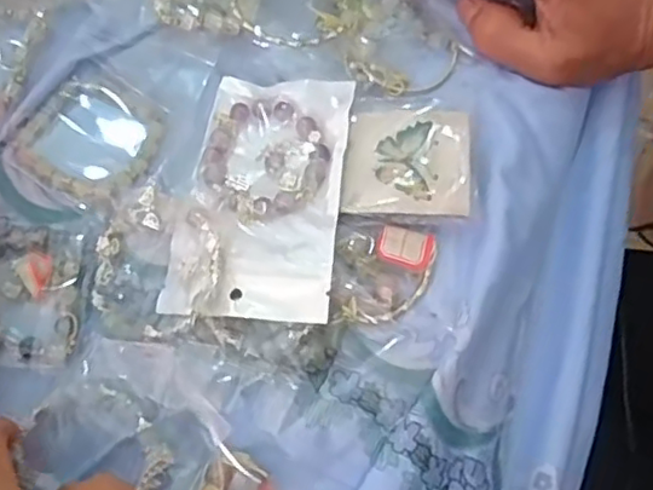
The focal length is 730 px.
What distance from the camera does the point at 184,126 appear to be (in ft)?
1.158

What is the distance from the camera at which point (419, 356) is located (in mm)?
326

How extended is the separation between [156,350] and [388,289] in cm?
10.7

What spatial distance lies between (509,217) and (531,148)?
0.141 ft

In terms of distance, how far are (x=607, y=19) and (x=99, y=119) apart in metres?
0.249

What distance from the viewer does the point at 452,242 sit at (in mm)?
335

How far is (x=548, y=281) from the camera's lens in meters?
0.366

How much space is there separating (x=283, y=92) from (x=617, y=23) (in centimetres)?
16.3

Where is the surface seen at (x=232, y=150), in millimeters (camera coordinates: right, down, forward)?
(-45, -45, 345)

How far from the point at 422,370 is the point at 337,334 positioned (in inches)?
1.61

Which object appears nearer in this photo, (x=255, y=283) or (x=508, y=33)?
(x=255, y=283)

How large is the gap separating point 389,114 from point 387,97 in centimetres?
1.1

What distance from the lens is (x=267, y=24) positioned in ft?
1.210

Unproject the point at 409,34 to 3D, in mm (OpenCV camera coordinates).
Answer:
(42, -108, 374)

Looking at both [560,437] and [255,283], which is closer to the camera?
[255,283]

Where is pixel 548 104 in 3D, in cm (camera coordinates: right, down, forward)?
(11.0, -7.0, 36.9)

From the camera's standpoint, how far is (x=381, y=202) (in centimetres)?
33.5

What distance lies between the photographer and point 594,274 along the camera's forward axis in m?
0.383

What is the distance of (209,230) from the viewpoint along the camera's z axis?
31.8 cm

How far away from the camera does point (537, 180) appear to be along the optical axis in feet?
1.182
